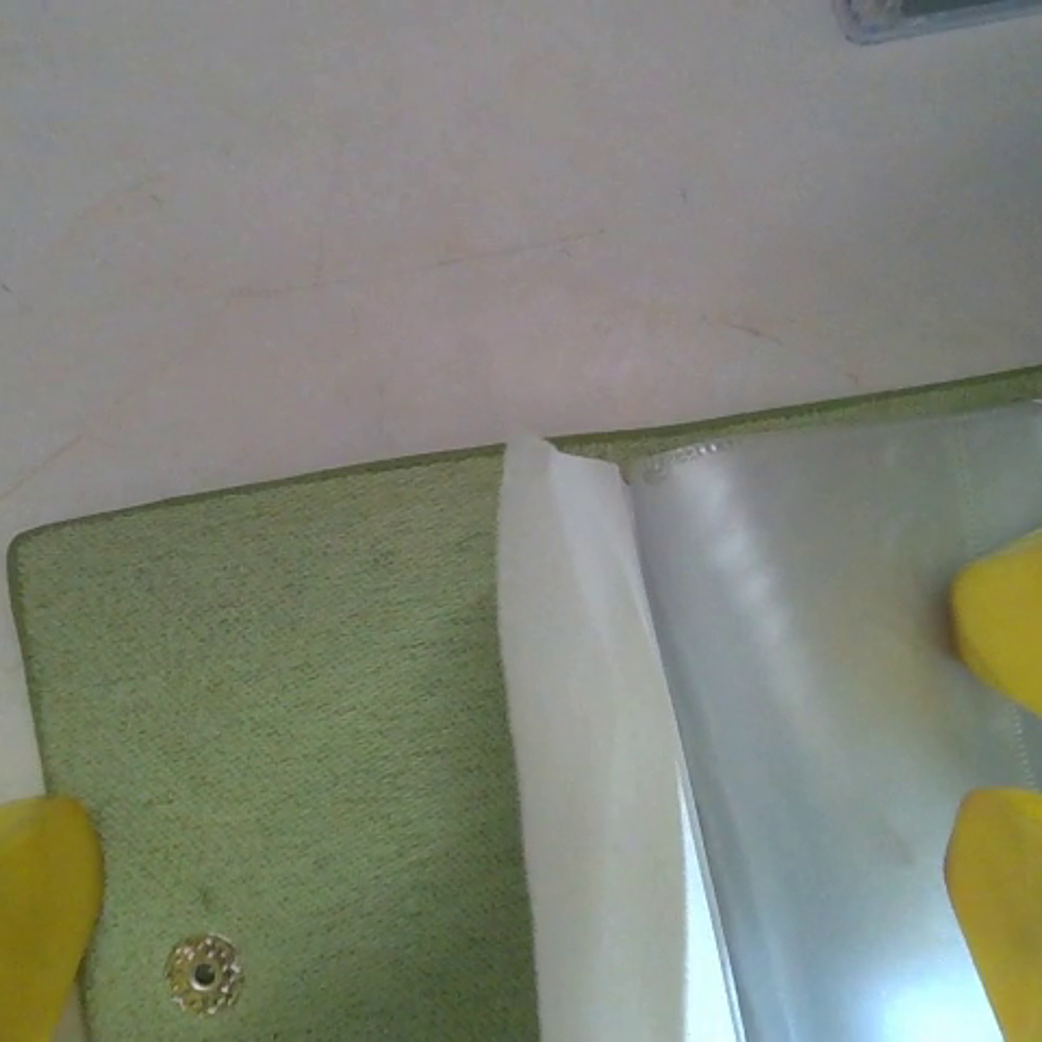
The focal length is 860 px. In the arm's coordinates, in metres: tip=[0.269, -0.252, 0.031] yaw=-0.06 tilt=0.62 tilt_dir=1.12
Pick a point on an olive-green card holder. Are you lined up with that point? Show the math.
Olive-green card holder: at (309, 717)
Where the gripper would land, going straight down: (488, 810)
Error right in the image ≈ -0.023 m
Error up in the image ≈ 0.013 m
Image right, in the arm's axes = (cos(yaw), sin(yaw)) = (cos(-0.06), sin(-0.06)) = (0.998, -0.060)
Image up, in the arm's axes = (-sin(yaw), cos(yaw)) = (0.060, 0.998)
Move = error right × image right + error up × image up = -0.023 × (0.998, -0.060) + 0.013 × (0.060, 0.998) = (-0.022, 0.014) m
Target = tip + move = (0.269, -0.252) + (-0.022, 0.014) = (0.247, -0.238) m
Distance to move = √((-0.022)² + 0.014²) = 0.026 m
Lined up (within 0.02 m)? 0.026 ≥ 0.02, so no
